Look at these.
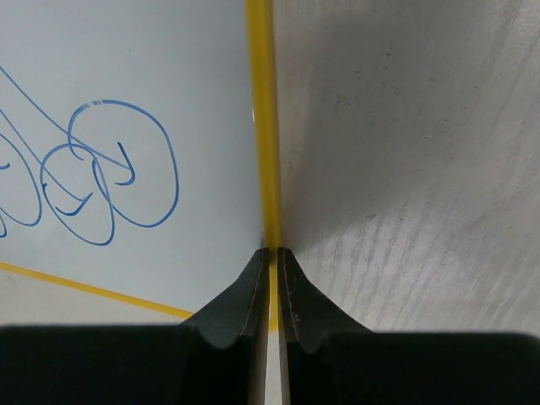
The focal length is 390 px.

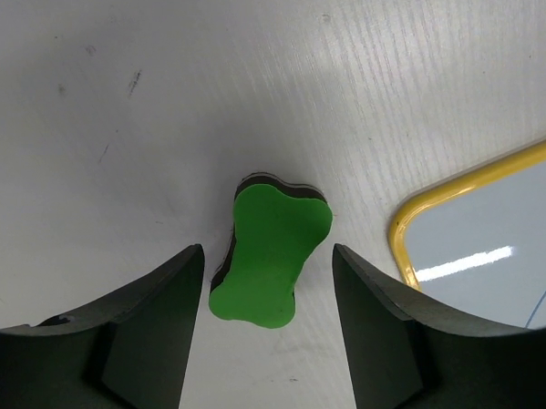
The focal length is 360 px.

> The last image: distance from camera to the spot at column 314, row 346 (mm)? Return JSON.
{"value_mm": 200}
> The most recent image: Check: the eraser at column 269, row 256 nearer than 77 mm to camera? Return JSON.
{"value": false}
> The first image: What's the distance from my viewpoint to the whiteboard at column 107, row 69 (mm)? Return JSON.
{"value_mm": 130}
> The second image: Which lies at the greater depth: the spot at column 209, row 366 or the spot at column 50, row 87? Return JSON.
{"value": "spot at column 209, row 366"}
